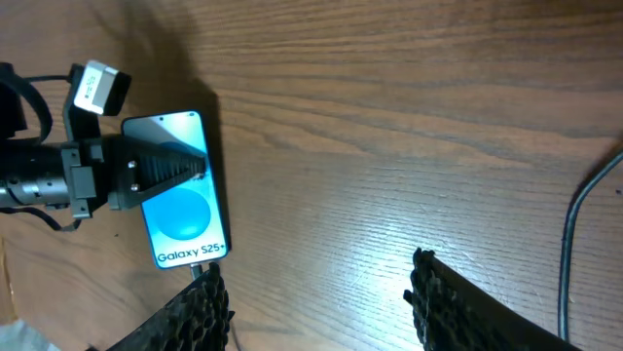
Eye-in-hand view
- How long is a straight line from the fingertips to the phone at (x=180, y=211)? Give it in cm. Digits only.
= 26
